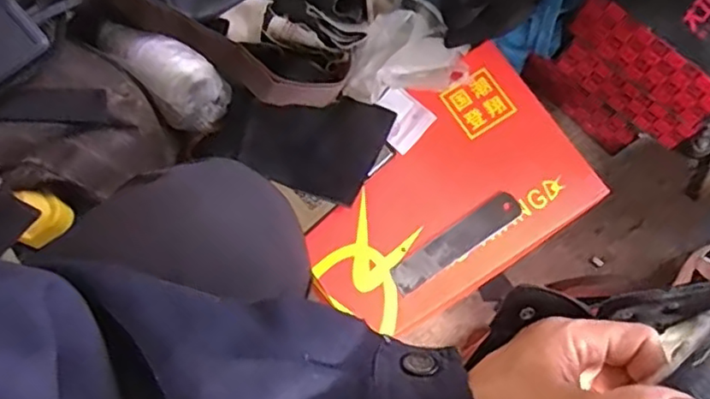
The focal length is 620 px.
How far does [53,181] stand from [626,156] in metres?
0.671

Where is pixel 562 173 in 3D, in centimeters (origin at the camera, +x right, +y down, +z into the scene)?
(22.2, -2.7, 67.6)

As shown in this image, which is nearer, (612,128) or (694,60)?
(694,60)

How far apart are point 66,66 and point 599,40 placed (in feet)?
1.731

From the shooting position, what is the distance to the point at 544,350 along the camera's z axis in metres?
0.314

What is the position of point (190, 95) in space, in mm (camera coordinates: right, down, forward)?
(-174, -108, 648)

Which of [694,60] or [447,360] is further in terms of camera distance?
[694,60]

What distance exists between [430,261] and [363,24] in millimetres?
261

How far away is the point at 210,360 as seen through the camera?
274 millimetres

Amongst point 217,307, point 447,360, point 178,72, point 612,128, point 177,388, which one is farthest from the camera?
point 612,128

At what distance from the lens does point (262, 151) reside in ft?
2.103

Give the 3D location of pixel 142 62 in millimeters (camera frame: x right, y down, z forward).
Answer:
(-230, -147, 665)

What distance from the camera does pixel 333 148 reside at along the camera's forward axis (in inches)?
25.81

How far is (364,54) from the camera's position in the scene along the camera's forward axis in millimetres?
659

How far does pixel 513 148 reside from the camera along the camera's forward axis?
26.76 inches

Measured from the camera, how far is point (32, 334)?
26.2 centimetres

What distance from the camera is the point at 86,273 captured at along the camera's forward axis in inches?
12.69

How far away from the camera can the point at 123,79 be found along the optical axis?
61.4cm

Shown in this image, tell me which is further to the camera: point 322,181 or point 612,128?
point 612,128

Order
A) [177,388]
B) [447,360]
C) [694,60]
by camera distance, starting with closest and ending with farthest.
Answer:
[177,388] → [447,360] → [694,60]

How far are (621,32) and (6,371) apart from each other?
1.961 ft

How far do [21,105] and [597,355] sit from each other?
1.656ft

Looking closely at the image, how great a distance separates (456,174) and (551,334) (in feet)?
1.187
